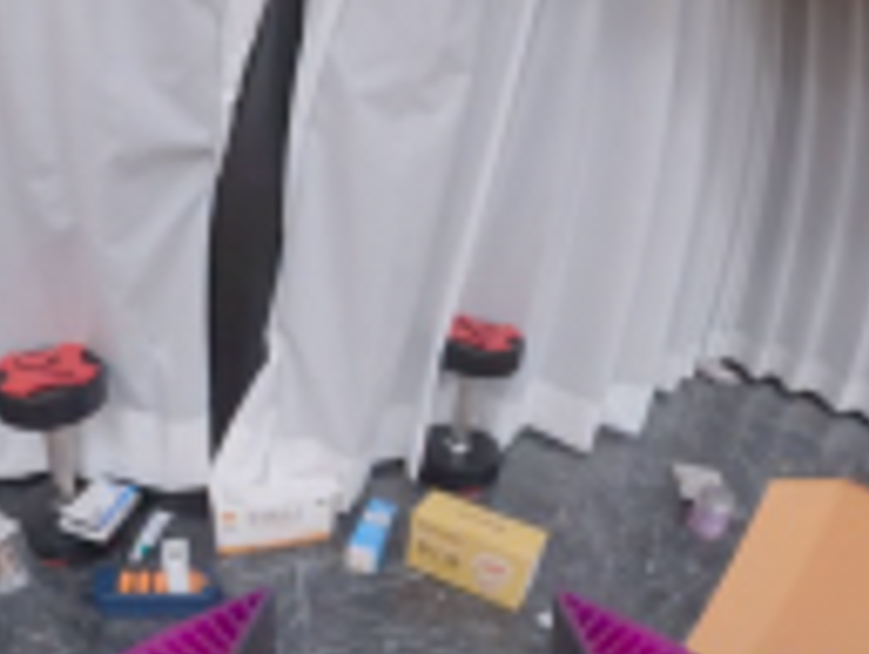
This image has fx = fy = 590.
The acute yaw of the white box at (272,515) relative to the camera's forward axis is 59°.
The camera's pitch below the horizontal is 18°.
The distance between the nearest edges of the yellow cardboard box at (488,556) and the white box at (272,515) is 110 millimeters.
